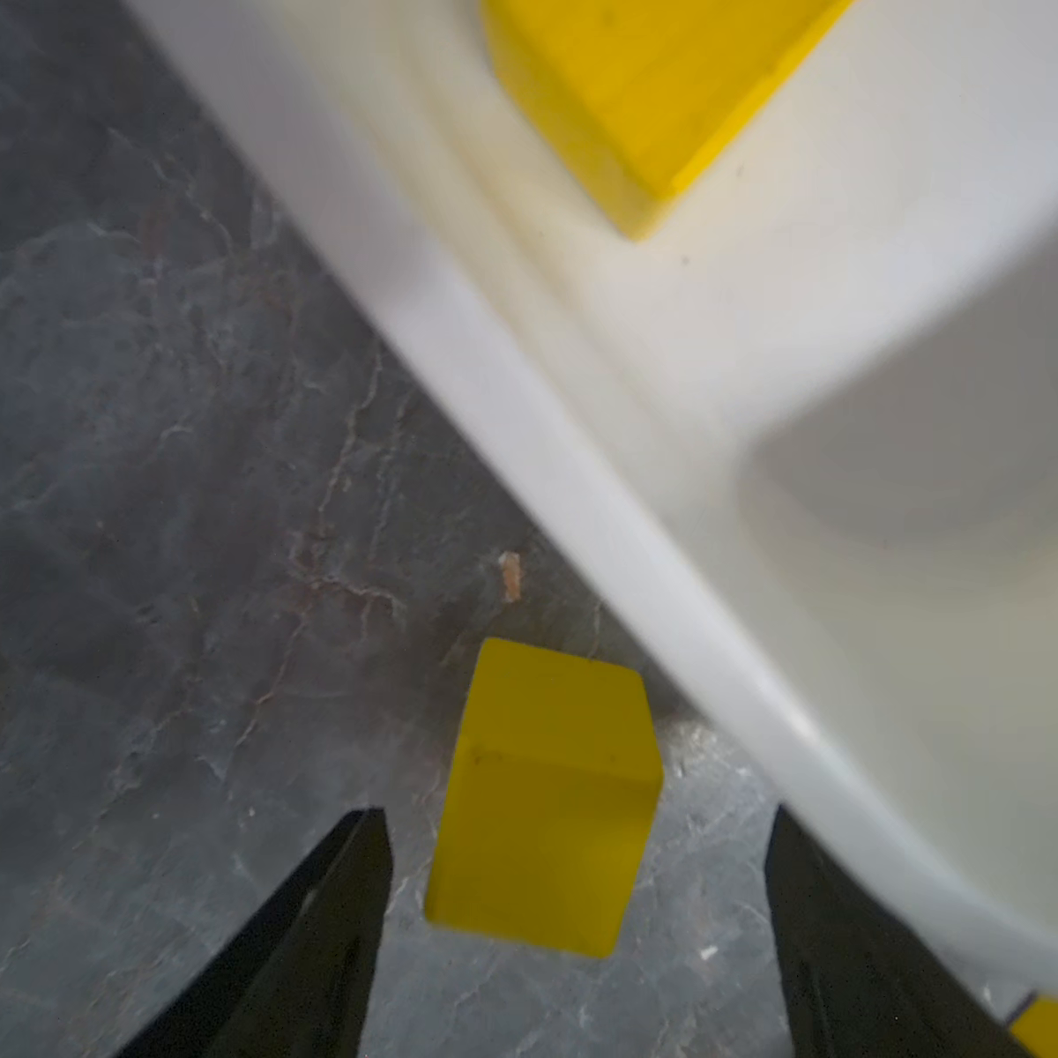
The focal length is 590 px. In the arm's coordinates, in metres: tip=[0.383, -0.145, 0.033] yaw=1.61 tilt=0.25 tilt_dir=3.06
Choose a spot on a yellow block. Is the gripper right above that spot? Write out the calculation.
Yellow block: at (557, 773)
Going straight down, the gripper lands at: (574, 847)
Error right in the picture ≈ -0.002 m
Error up in the picture ≈ 0.020 m
Picture right, in the arm's axes = (cos(yaw), sin(yaw)) = (cos(1.61), sin(1.61)) = (-0.039, 0.999)
Picture up, in the arm's axes = (-sin(yaw), cos(yaw)) = (-0.999, -0.039)
Move = error right × picture right + error up × picture up = -0.002 × (-0.039, 0.999) + 0.020 × (-0.999, -0.039) = (-0.020, -0.003) m
New position = tip + move = (0.383, -0.145) + (-0.020, -0.003) = (0.363, -0.148) m
Distance to move = √((-0.020)² + (-0.003)²) = 0.02022 m
Lined up (within 0.02 m)? 0.02022 ≥ 0.02, so no
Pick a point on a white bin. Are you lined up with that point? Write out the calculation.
White bin: at (963, 438)
Going straight down, the gripper lands at: (574, 847)
Error right in the picture ≈ 0.064 m
Error up in the picture ≈ 0.060 m
Picture right, in the arm's axes = (cos(yaw), sin(yaw)) = (cos(1.61), sin(1.61)) = (-0.039, 0.999)
Picture up, in the arm's axes = (-sin(yaw), cos(yaw)) = (-0.999, -0.039)
Move = error right × picture right + error up × picture up = 0.064 × (-0.039, 0.999) + 0.060 × (-0.999, -0.039) = (-0.062, 0.062) m
New position = tip + move = (0.383, -0.145) + (-0.062, 0.062) = (0.321, -0.083) m
Distance to move = √((-0.062)² + 0.062²) = 0.088 m
Lined up (within 0.02 m)? 0.088 ≥ 0.02, so no
